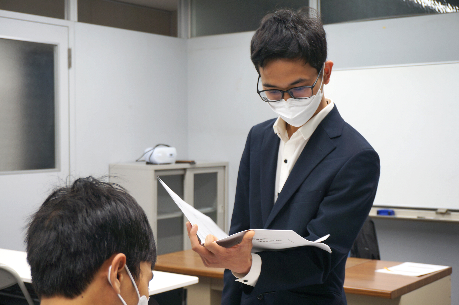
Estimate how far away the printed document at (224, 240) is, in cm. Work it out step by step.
Edge pixels: (168, 194), (331, 250)
Real span ≈ 40.0 cm
Span in the image = sqrt((331 - 168)^2 + (250 - 194)^2) = 172 px
Focal length ≈ 730 px
Depth = focal length * real span / span in the image = 730 * 40.0 / 172 = 169.8 cm
